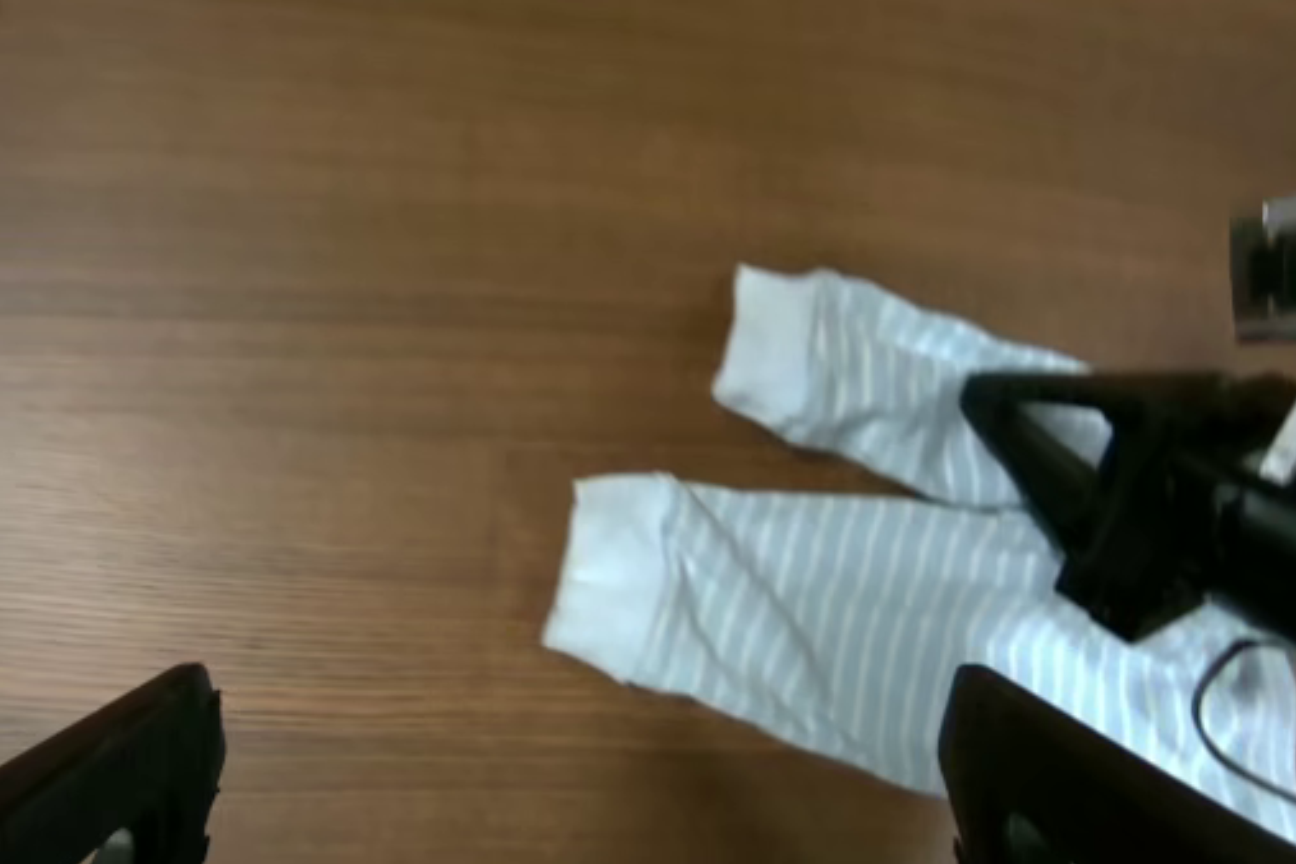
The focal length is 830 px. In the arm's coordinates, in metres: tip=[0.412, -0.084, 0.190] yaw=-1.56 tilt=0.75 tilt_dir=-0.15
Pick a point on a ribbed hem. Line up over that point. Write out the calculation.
Ribbed hem: at (614, 573)
Spot straight below the gripper: (500, 669)
Error right in the image ≈ 0.038 m
Error up in the image ≈ 0.032 m
Image right, in the arm's axes = (cos(yaw), sin(yaw)) = (cos(-1.56), sin(-1.56)) = (0.011, -1.000)
Image up, in the arm's axes = (-sin(yaw), cos(yaw)) = (1.000, 0.011)
Move = error right · image right + error up · image up = 0.038 · (0.011, -1.000) + 0.032 · (1.000, 0.011) = (0.032, -0.038) m
Goal = tip + move = (0.412, -0.084) + (0.032, -0.038) = (0.444, -0.122) m
Length of the move = √(0.032² + (-0.038)²) = 0.050 m
Lined up to begin with (within 0.02 m)? 0.050 ≥ 0.02, so no
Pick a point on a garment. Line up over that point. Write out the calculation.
Garment: at (796, 607)
Spot straight below the gripper: (500, 669)
Error right in the image ≈ 0.109 m
Error up in the image ≈ 0.022 m
Image right, in the arm's axes = (cos(yaw), sin(yaw)) = (cos(-1.56), sin(-1.56)) = (0.011, -1.000)
Image up, in the arm's axes = (-sin(yaw), cos(yaw)) = (1.000, 0.011)
Move = error right · image right + error up · image up = 0.109 · (0.011, -1.000) + 0.022 · (1.000, 0.011) = (0.023, -0.109) m
Goal = tip + move = (0.412, -0.084) + (0.023, -0.109) = (0.435, -0.193) m
Length of the move = √(0.023² + (-0.109)²) = 0.111 m
Lined up to begin with (within 0.02 m)? 0.111 ≥ 0.02, so no
